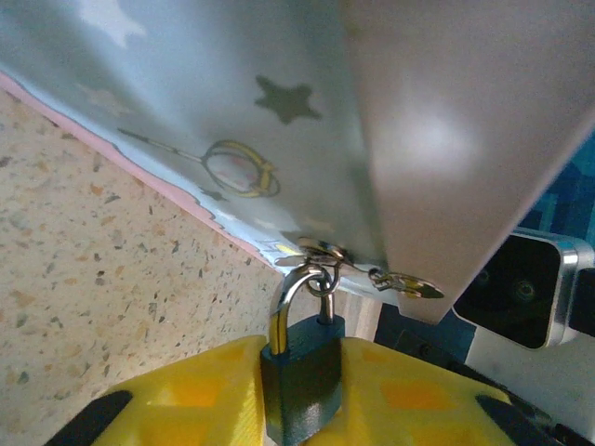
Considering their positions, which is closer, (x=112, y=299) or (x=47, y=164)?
(x=47, y=164)

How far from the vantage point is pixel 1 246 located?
0.06m

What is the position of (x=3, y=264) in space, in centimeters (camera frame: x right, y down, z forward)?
(-5.1, 0.7, 6.2)

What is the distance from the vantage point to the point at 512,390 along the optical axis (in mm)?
150

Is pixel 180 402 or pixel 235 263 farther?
pixel 235 263

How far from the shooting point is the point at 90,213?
0.07 metres

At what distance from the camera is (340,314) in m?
0.33

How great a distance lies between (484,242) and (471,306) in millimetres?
110

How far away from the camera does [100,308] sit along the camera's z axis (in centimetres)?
8.3

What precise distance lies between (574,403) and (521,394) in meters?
0.02

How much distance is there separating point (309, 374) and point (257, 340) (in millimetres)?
15

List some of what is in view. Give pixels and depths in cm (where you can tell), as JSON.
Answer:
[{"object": "speckled worktop", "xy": [84, 260], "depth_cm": 7.6}, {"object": "dark padlock", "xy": [302, 372], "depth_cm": 8.5}, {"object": "cartoon-printed tin", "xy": [186, 102]}]

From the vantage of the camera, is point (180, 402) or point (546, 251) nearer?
point (180, 402)

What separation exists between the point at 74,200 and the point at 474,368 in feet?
0.56

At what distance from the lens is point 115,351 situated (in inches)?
3.55

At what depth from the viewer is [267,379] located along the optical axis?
0.09 meters

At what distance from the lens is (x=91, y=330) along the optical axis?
0.08 m

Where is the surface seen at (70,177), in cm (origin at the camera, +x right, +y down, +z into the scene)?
(-4.4, -0.9, 7.0)
